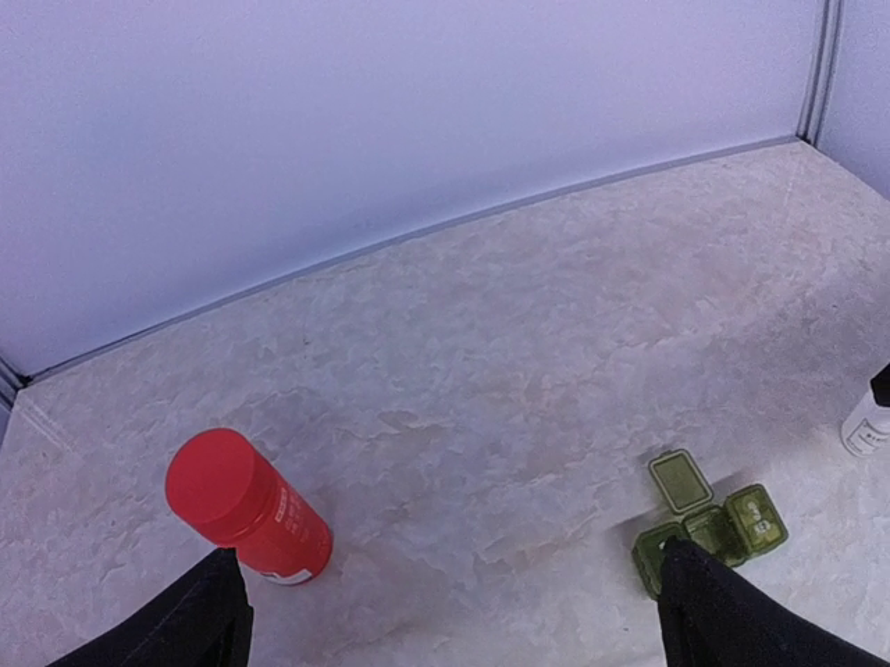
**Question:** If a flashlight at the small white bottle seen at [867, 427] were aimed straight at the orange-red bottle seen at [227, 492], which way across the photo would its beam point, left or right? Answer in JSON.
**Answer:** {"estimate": "left"}

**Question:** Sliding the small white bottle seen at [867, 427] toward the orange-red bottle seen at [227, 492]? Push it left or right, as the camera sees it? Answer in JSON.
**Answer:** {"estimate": "left"}

